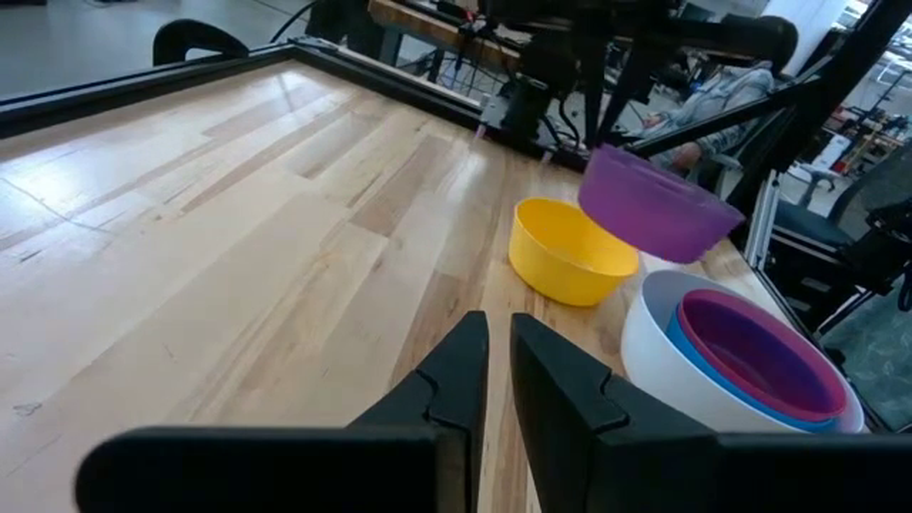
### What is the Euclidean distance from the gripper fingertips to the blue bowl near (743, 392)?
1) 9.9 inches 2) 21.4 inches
1)

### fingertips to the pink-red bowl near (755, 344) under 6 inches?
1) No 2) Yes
1)

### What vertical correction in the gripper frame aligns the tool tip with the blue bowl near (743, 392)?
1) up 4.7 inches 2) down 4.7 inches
2)

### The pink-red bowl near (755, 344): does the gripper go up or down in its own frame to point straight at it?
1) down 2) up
1)

